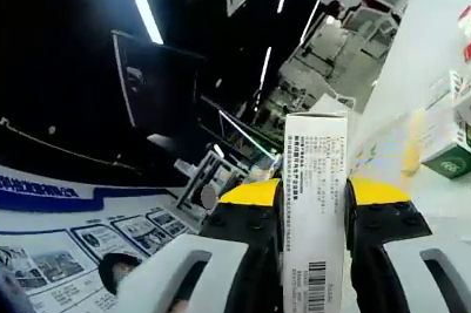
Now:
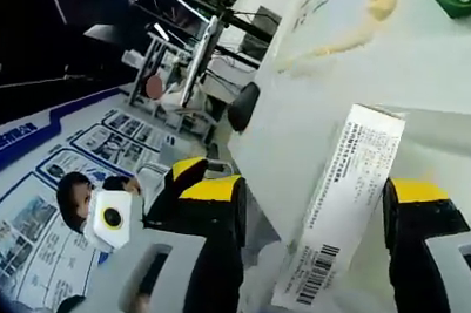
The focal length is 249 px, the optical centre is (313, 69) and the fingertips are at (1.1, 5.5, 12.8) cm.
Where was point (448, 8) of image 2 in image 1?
[444, 175]
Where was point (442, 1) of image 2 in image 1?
[439, 172]
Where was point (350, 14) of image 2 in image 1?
[389, 172]
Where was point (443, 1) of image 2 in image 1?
[440, 172]
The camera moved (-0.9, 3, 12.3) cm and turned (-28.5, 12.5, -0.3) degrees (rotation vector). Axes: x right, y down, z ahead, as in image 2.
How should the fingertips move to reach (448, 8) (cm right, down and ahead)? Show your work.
Same point in image 1: (444, 175)
Lens distortion: too large to triangulate
Estimated depth ≈ 15.1 cm
Right of the camera ≈ 9.3 cm
Down from the camera ≈ -4.2 cm
From the fingertips = (right, down, depth) - fingertips = (9.3, -4.2, 15.1) - (1.1, 5.5, 12.8) = (8.2, -9.7, 2.3) cm
Between the fingers? no
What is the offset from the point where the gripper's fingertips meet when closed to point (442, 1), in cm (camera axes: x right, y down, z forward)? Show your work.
Same point in image 1: (439, 172)
Lens distortion: too large to triangulate
Estimated depth ≈ 14.7 cm
Right of the camera ≈ 8.6 cm
Down from the camera ≈ -4.6 cm
From the fingertips = (right, down, depth) - fingertips = (8.6, -4.6, 14.7) - (1.1, 5.5, 12.8) = (7.5, -10.1, 1.9) cm
Between the fingers? no
